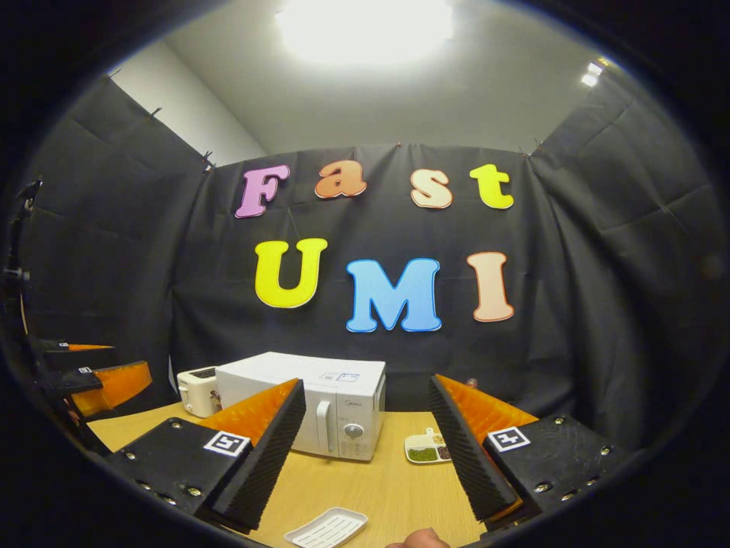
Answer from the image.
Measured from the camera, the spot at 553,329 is 73.7 cm away.
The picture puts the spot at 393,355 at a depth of 83.1 cm.
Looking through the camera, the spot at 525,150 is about 108.1 cm away.
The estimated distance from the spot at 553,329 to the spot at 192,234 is 178.7 cm.
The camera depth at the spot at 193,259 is 103.8 cm.
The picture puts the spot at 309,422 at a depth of 44.4 cm.
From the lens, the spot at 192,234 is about 105.3 cm away.
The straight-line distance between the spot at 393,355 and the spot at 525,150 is 152.9 cm.
